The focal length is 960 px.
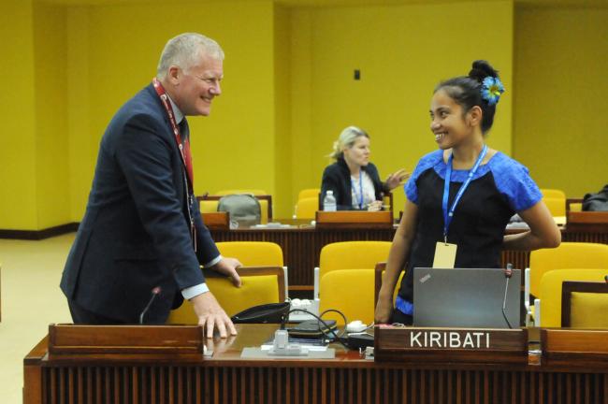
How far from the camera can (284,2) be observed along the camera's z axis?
1193cm

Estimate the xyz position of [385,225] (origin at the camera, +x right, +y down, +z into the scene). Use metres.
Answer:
(0.56, 0.16, 6.57)

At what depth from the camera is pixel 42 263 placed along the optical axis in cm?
1010

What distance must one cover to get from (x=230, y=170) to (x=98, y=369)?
31.9ft

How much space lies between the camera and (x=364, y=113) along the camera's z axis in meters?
12.5

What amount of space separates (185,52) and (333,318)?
1710 mm

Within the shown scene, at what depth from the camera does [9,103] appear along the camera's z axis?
39.0ft

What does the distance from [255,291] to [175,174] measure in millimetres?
1093

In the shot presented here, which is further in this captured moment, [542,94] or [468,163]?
[542,94]

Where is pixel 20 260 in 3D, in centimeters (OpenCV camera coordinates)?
(-306, 63, 1033)

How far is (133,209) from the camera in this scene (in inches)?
110

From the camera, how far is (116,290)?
2.79 metres

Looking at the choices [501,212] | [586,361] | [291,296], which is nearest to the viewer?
[586,361]

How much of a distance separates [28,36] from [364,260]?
7.82 m

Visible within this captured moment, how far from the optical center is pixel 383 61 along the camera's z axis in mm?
12391

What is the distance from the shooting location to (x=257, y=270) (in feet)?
12.6

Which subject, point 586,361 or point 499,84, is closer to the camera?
point 586,361

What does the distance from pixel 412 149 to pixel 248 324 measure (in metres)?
9.49

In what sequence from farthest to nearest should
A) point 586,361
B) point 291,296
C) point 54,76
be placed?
point 54,76 > point 291,296 > point 586,361

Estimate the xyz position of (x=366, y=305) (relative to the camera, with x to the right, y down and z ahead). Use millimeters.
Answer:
(279, 464, 4305)

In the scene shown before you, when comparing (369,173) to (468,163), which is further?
(369,173)

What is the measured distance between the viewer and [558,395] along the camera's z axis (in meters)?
2.53

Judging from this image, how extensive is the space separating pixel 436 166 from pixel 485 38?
919 cm
